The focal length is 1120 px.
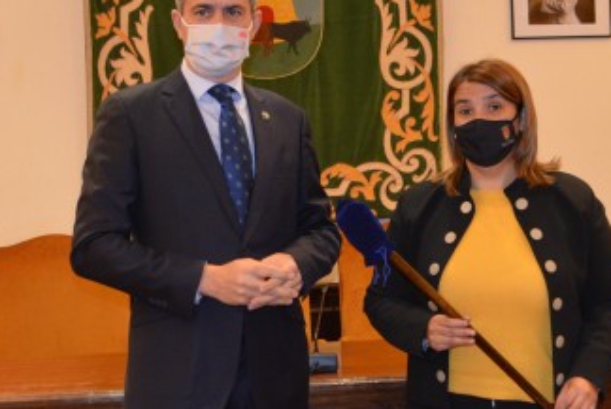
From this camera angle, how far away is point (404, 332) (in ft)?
6.88

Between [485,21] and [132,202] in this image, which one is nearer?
[132,202]

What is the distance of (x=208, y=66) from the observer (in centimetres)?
205

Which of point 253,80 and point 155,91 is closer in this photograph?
point 155,91

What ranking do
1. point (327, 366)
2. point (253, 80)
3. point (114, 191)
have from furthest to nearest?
point (253, 80) > point (327, 366) > point (114, 191)

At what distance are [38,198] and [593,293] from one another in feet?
10.4

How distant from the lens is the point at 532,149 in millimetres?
2158

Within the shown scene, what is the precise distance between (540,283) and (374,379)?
594mm

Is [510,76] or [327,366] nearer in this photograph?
[510,76]

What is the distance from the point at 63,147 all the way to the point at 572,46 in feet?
7.42

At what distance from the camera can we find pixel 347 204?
2.03 meters

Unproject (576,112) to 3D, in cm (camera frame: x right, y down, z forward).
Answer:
(120, -41, 499)

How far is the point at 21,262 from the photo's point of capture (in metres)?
3.74

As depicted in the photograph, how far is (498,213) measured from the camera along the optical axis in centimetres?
215

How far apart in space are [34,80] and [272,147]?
299cm

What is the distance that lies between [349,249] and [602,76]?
1.74 meters

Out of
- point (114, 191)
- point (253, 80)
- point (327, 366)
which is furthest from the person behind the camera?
point (253, 80)

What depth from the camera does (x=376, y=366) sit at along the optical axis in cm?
271

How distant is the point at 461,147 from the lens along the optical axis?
2.15m

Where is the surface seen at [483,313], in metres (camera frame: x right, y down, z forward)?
(0.33, 0.21, 2.09)

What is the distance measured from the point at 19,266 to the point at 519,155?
2117 millimetres

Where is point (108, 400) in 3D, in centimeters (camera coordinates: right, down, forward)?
(-44, 43, 247)

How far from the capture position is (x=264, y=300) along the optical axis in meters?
1.92
